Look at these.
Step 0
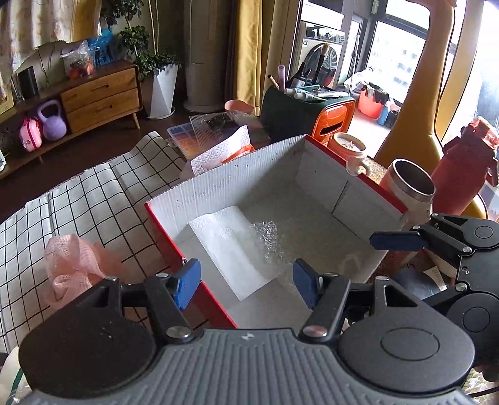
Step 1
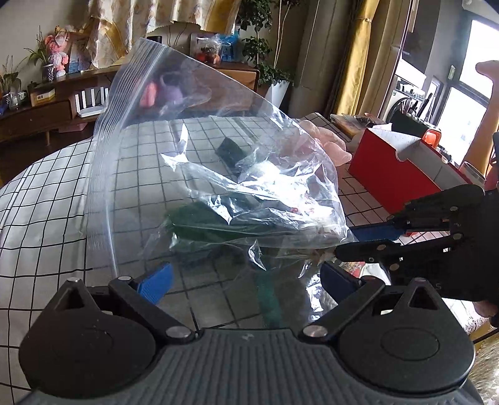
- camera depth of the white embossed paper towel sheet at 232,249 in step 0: 30 cm
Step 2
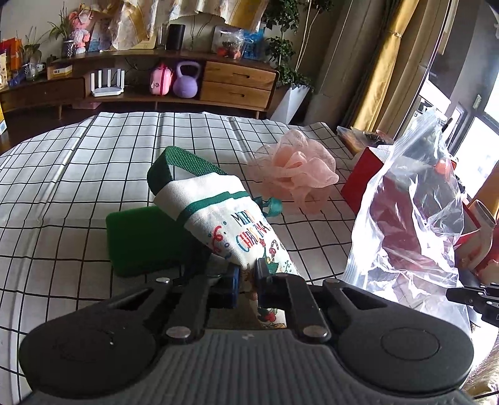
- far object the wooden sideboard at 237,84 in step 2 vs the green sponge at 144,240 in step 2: The wooden sideboard
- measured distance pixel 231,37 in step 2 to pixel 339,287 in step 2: 163 cm
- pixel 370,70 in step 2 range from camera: 126 cm
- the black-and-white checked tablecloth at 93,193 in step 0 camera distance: 37 cm
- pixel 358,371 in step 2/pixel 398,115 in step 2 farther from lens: Pixel 398,115 in step 2
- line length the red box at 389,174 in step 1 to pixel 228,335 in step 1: 42 cm
